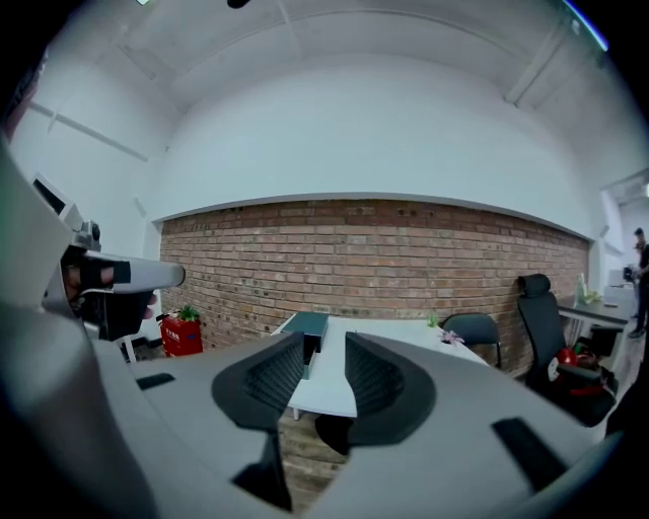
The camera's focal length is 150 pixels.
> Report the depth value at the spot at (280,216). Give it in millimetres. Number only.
930
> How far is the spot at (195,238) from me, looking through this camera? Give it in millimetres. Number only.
1074
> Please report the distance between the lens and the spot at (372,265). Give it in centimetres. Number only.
81.7
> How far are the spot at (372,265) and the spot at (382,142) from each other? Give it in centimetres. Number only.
69.4
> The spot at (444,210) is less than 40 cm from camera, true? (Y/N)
N
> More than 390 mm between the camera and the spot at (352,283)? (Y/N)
Y
